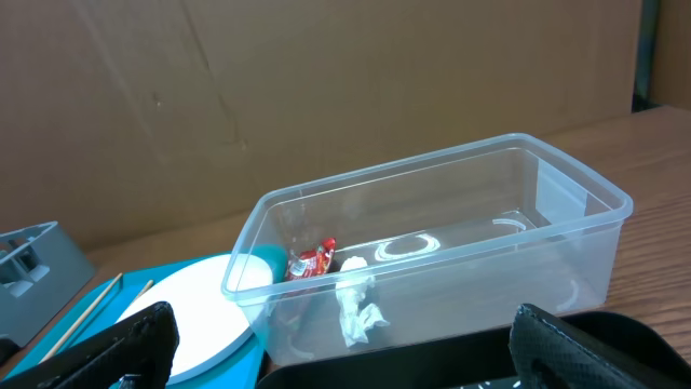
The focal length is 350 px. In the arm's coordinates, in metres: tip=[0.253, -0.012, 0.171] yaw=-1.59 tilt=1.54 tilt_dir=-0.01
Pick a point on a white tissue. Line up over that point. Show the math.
White tissue: at (358, 320)
Going straight down, the gripper lands: below the image
Offset right in the image ≈ -0.025 m
Offset up in the image ≈ 0.143 m
Image right, in the arm's axes = (cos(yaw), sin(yaw)) = (cos(-1.59), sin(-1.59)) = (-0.019, -1.000)
Image up, in the arm's axes = (-sin(yaw), cos(yaw)) = (1.000, -0.019)
Move = offset right × image right + offset up × image up = -0.025 × (-0.019, -1.000) + 0.143 × (1.000, -0.019) = (0.143, 0.022) m
New position = tip + move = (0.253, -0.012) + (0.143, 0.022) = (0.396, 0.010) m
Length of the move = √(0.143² + 0.022²) = 0.145 m
Lined up to begin with (within 0.02 m)? 0.145 ≥ 0.02, so no
